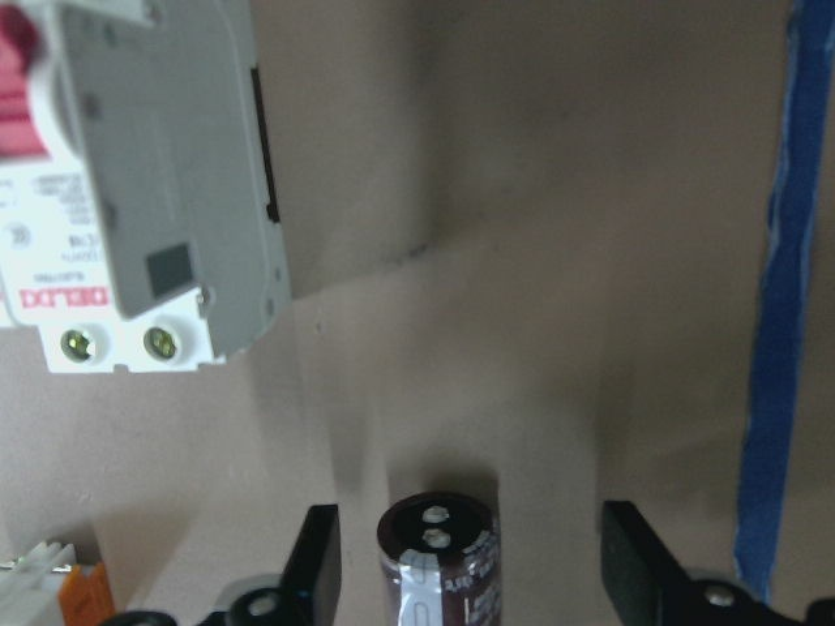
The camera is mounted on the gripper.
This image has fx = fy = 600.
The horizontal direction the capacitor must move in the image to reach the white circuit breaker is left.
the capacitor is the destination; in depth from the camera, the white circuit breaker goes farther
Vertical direction in the photo, the capacitor to the white circuit breaker: up.
